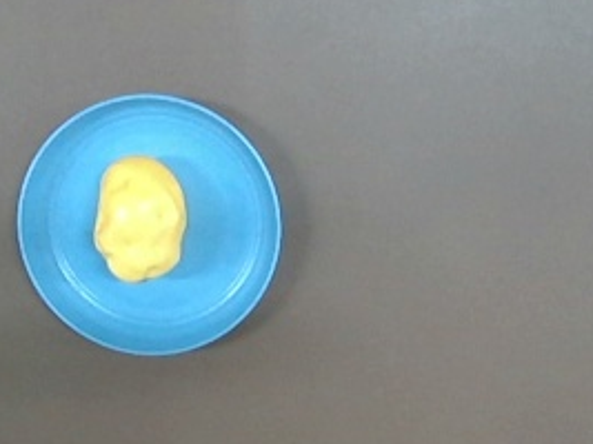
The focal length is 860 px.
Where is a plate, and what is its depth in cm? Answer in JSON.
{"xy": [172, 314], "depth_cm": 66.8}
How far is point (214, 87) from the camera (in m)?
0.661
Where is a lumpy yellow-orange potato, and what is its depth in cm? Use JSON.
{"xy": [138, 236], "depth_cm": 61.8}
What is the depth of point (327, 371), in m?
0.688
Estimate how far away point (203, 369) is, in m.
0.688
